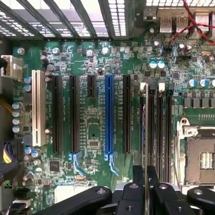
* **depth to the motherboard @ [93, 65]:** 243 mm.
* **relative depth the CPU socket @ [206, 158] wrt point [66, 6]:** 57 mm.
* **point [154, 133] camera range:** 231 mm.
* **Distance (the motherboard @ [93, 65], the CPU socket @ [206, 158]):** 173 mm.
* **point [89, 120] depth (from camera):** 244 mm.
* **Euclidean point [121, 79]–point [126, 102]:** 29 mm.
